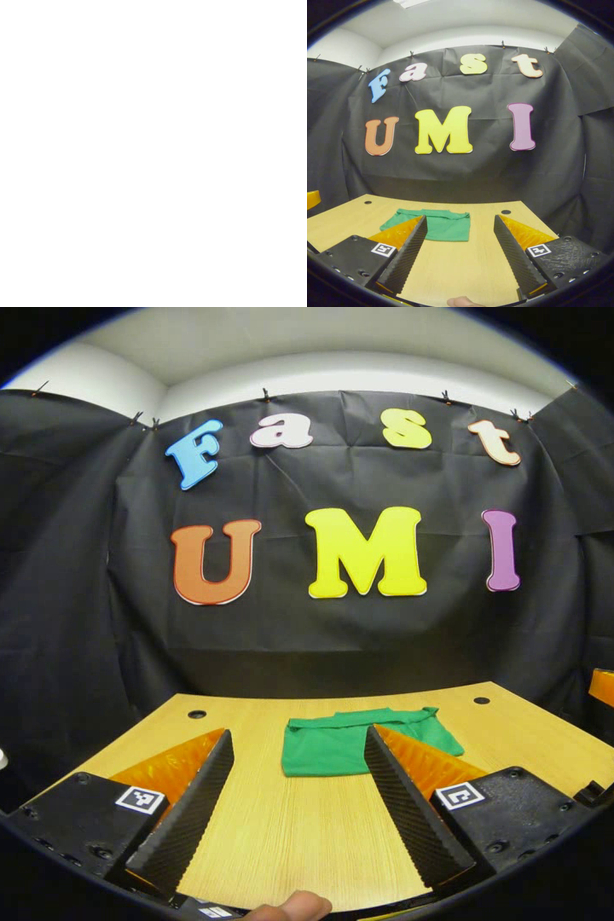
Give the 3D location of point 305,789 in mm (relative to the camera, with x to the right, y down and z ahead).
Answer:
(0, 329, 365)

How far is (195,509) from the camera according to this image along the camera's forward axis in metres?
0.805

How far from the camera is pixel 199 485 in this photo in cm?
80.5

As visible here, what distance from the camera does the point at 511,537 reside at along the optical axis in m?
0.654

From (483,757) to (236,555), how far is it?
85.4 cm

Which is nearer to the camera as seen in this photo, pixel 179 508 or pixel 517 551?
pixel 517 551

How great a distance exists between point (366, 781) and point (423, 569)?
2.059ft

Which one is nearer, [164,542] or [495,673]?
[495,673]

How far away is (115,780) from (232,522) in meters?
0.842

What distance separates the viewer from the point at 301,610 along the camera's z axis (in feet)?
2.482

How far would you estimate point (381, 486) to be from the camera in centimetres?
73.5

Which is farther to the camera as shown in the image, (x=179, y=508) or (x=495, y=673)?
(x=179, y=508)

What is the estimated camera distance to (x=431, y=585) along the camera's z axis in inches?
28.60

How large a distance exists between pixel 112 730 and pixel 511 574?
4.692 ft

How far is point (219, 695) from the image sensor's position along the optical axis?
2.615ft

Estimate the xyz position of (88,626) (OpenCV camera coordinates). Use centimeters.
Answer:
(-68.5, 3.9, 65.9)

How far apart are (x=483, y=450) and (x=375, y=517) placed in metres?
0.594

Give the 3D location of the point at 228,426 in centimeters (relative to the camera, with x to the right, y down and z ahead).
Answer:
(-29.6, -83.3, 78.8)

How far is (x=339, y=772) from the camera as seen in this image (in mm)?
407

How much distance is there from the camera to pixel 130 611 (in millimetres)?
764

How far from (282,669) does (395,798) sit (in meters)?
0.698
